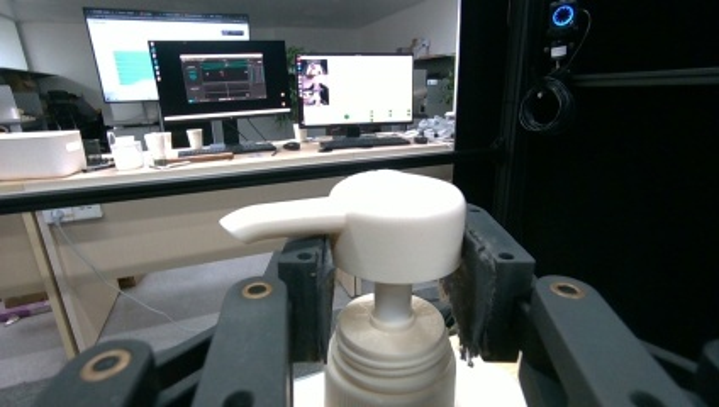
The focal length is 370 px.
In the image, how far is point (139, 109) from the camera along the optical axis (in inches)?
149.87

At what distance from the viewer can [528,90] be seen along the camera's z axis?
1.19 metres

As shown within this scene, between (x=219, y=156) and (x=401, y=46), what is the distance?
467.4cm

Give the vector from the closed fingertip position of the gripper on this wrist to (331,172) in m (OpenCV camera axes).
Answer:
(-0.095, -0.105, 1.009)

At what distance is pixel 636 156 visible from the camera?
3.302ft

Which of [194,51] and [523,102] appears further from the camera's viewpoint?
[194,51]

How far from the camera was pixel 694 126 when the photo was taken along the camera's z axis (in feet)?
2.88

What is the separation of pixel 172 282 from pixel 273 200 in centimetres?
97.0

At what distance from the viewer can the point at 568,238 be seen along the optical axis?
1241mm

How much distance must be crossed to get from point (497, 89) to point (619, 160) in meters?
0.45

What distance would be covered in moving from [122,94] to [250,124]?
100.00 inches

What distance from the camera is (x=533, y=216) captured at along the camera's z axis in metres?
1.35

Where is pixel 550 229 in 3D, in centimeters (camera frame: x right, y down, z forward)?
(67.7, 9.0, 130.3)

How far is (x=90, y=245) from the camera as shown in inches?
54.24

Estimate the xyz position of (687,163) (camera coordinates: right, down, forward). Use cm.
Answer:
(81.2, -10.1, 90.3)

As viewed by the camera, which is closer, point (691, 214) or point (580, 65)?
point (691, 214)

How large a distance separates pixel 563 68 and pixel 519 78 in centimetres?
13.0

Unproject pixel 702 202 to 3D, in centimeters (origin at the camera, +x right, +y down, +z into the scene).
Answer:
(83.4, -0.4, 88.8)

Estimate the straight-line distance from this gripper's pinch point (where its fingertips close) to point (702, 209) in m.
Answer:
1.13

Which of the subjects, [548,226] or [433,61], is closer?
[548,226]

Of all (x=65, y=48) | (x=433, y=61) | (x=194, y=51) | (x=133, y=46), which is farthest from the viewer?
(x=433, y=61)

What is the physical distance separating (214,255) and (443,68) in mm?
4483

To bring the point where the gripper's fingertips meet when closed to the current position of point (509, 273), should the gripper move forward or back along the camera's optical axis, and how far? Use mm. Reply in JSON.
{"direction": "back", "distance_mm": 35}

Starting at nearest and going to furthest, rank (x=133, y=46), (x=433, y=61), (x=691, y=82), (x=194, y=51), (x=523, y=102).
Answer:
(x=691, y=82), (x=523, y=102), (x=194, y=51), (x=133, y=46), (x=433, y=61)

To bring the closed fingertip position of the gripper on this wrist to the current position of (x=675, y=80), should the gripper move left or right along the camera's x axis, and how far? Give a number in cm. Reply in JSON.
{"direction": "right", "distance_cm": 74.9}

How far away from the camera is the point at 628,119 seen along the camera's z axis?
3.306ft

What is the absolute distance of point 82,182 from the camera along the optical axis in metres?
1.22
